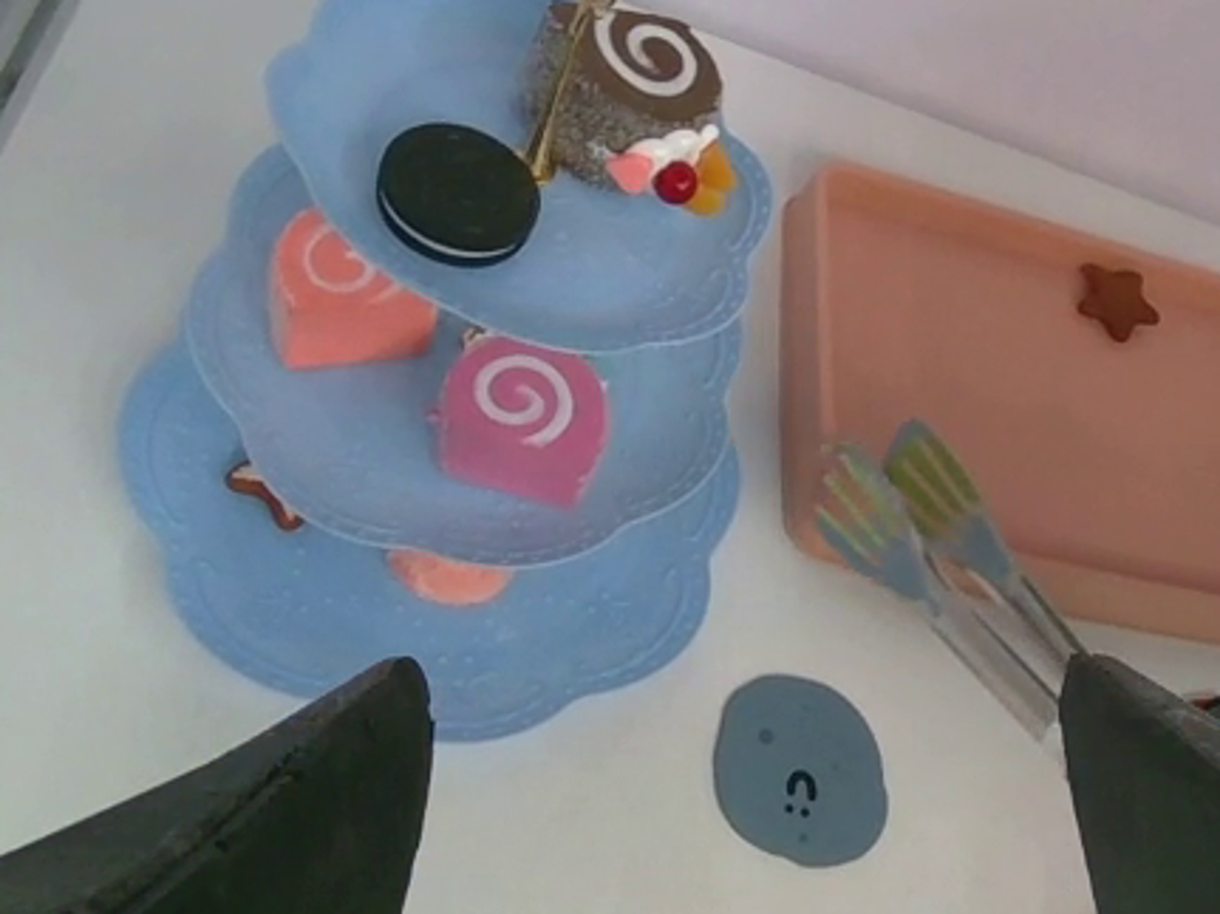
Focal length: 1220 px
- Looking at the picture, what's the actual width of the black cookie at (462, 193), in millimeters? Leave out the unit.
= 46
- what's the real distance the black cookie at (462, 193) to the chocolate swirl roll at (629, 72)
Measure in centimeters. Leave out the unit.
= 7
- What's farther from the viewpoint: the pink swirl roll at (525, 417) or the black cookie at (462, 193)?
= pink swirl roll
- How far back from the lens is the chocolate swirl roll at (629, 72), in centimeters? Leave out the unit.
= 37
